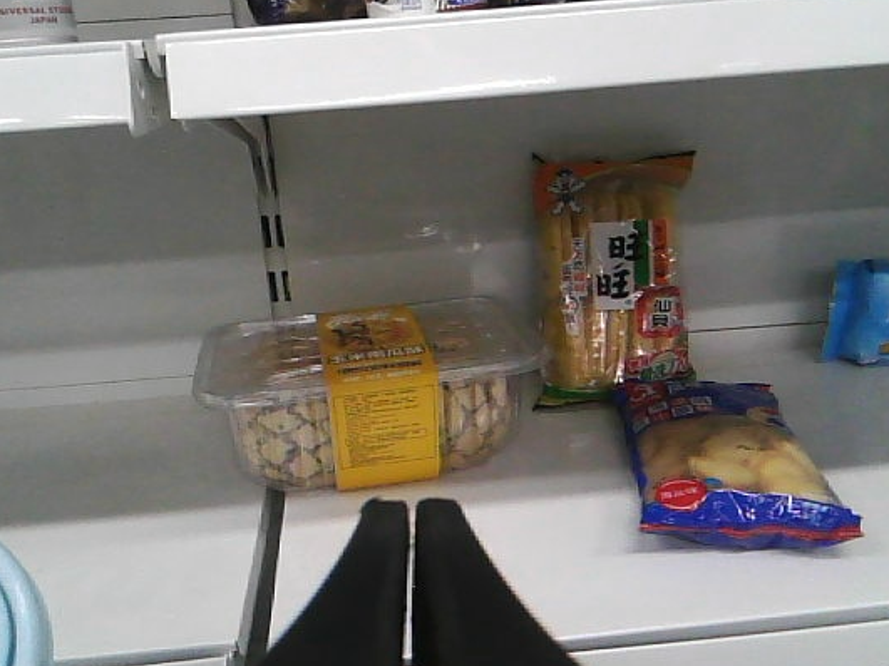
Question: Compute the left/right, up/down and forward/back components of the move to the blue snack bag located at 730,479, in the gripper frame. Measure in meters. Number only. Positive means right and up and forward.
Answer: [+0.186, -0.169, +0.321]

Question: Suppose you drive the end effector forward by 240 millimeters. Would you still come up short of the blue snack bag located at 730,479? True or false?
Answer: True

